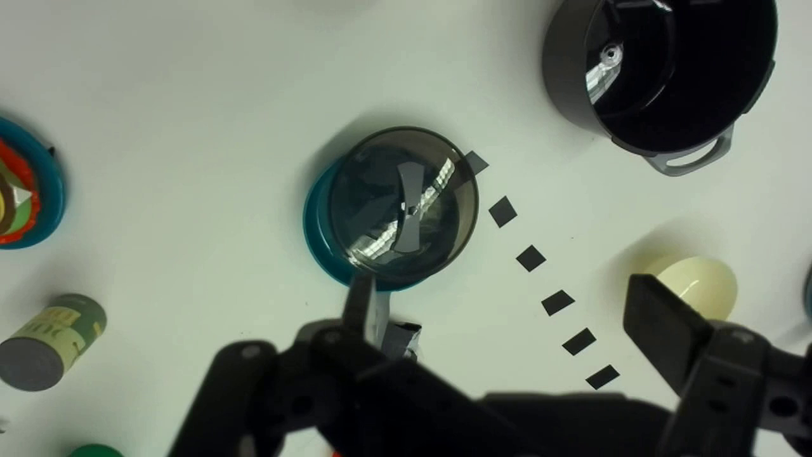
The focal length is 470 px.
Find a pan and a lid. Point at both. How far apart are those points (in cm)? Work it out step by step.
Pan: pixel (318, 235), depth ≈ 35.6 cm
Lid: pixel (406, 207), depth ≈ 32.8 cm
Offset across the image ≈ 7.0 cm
Depth offset = 35.6 - 32.8 = 2.8 cm
Straight-line distance = sqrt(offset across the image^2 + depth offset^2) = sqrt(7.0^2 + 2.8^2) = 7.5 cm
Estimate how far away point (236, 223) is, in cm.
35.6
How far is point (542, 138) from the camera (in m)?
0.356
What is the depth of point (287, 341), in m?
0.398
